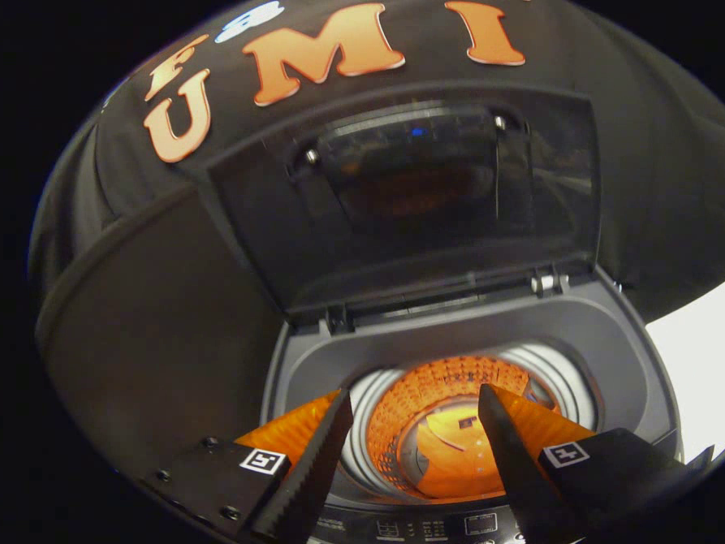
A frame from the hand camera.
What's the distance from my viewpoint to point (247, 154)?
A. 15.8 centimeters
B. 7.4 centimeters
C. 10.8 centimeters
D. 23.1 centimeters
D.
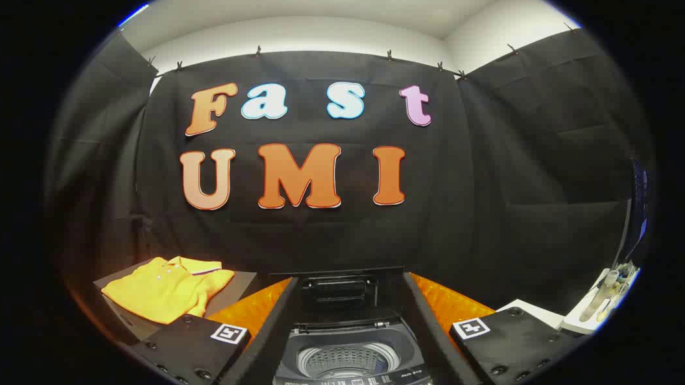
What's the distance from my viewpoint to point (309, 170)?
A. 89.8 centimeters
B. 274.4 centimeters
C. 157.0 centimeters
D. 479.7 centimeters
A.
